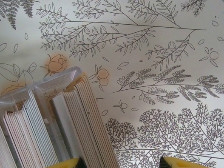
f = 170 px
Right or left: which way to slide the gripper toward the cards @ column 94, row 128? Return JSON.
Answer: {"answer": "left"}
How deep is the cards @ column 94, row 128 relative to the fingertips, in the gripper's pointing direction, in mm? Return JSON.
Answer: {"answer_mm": 9}
